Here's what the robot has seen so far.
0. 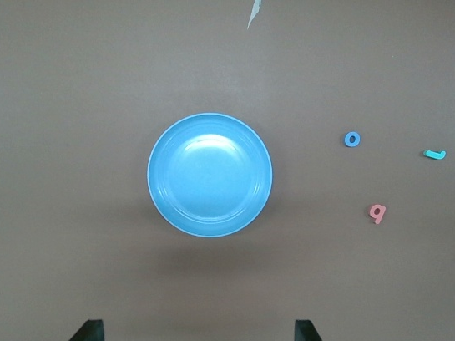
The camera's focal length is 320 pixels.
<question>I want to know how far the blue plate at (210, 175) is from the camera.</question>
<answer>Close to 52.8 centimeters.</answer>
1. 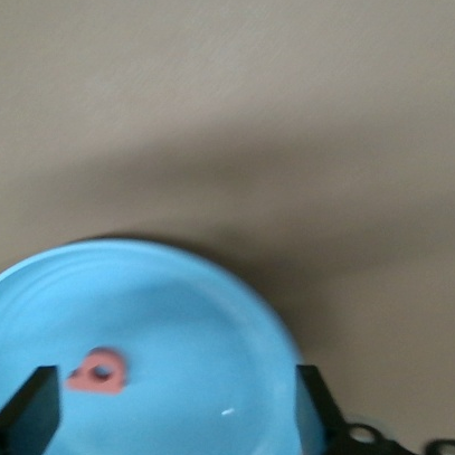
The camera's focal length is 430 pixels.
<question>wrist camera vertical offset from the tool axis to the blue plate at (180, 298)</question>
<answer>The blue plate at (180, 298) is 1.2 centimeters up.</answer>
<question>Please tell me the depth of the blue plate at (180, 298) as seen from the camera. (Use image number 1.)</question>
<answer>The depth is 22.7 centimeters.</answer>
